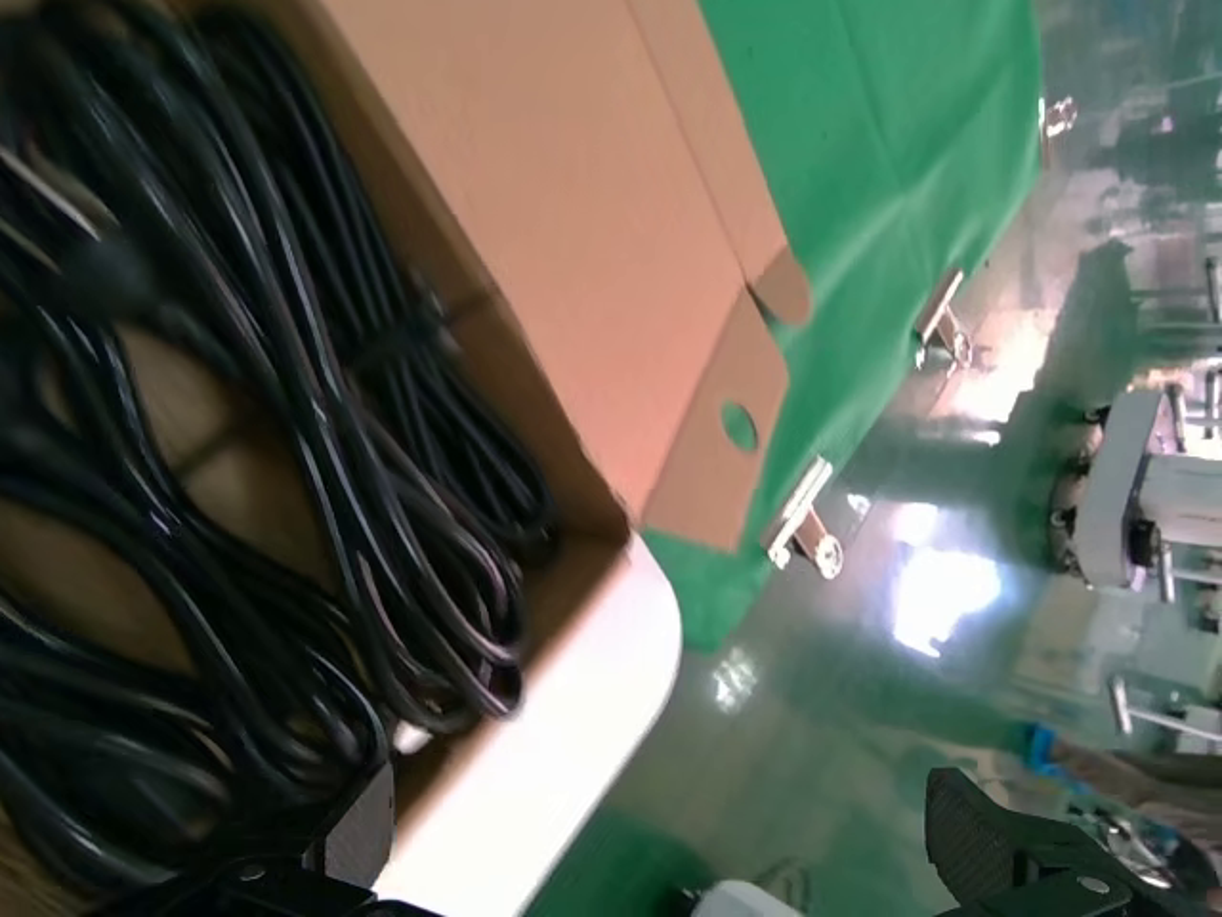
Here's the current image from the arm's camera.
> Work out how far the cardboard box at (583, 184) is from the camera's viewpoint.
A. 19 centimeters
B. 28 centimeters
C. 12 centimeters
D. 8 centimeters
B
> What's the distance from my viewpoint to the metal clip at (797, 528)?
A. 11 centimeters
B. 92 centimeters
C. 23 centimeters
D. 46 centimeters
D
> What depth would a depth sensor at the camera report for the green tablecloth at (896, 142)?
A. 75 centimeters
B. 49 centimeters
B
